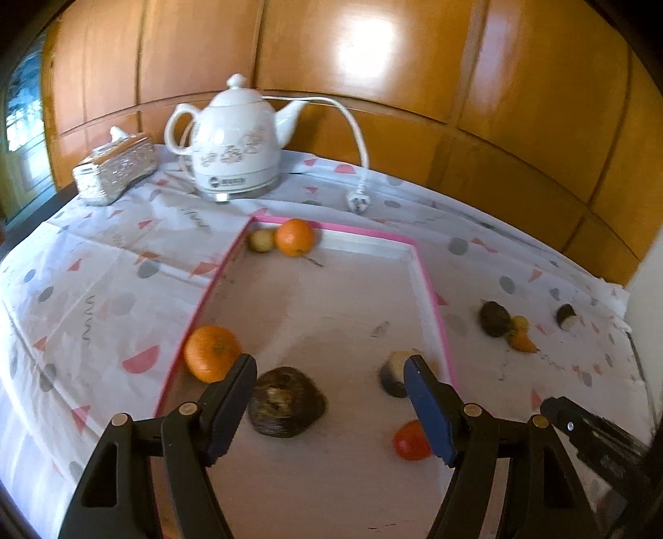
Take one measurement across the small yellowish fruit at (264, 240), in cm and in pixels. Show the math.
True span ≈ 2.7 cm
Edge pixels: (248, 240), (274, 240)
Span in pixels = 274 - 248 = 26 px
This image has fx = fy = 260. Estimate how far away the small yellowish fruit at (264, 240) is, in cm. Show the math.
Depth = focal length * true span / span in pixels = 260 * 2.7 / 26 = 27.0 cm
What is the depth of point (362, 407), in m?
0.16
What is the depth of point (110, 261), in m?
0.22
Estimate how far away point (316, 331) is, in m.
0.20
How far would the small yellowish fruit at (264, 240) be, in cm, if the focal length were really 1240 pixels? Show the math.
Depth = focal length * true span / span in pixels = 1240 * 2.7 / 26 = 128.8 cm
